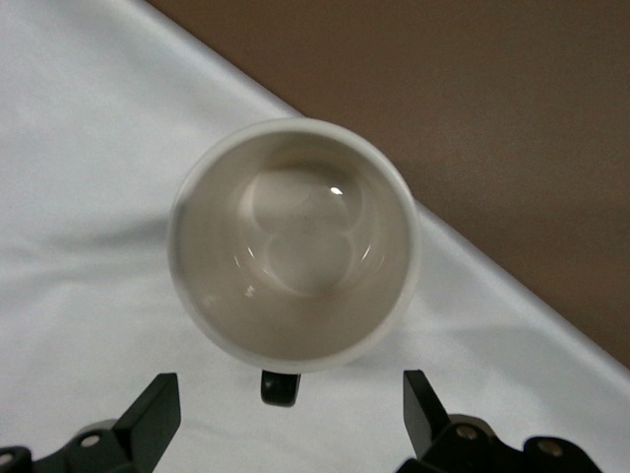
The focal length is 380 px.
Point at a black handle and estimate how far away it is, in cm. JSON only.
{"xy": [279, 388], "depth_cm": 22.6}
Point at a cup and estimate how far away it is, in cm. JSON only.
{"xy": [293, 236], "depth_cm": 22.3}
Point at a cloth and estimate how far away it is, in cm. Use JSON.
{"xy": [114, 99], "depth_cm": 22.2}
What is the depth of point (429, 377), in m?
0.23
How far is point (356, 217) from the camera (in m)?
0.22
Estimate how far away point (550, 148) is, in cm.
21.4
